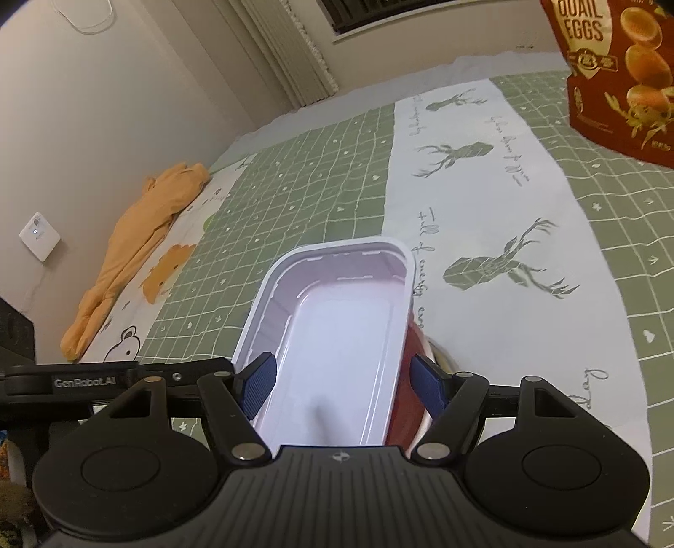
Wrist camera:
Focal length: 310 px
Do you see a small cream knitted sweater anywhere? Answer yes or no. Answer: No.
I'm trying to tell which is farther from the camera, pixel (393, 183) or the tray. Answer: Pixel (393, 183).
Give the pixel coordinates of the orange garment. Answer: (135, 244)
